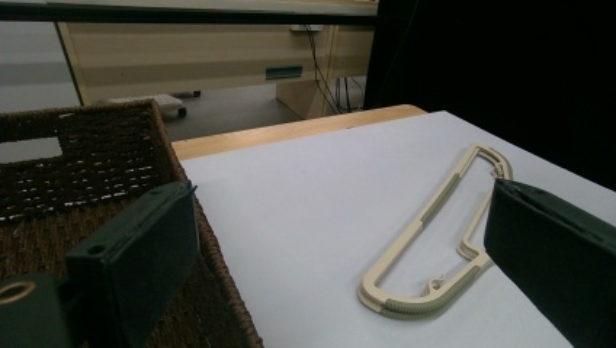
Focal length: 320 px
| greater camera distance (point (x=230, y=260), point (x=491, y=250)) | Point (x=230, y=260) |
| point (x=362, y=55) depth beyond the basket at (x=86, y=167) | 1.47 m |
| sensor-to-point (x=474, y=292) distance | 0.32 m |
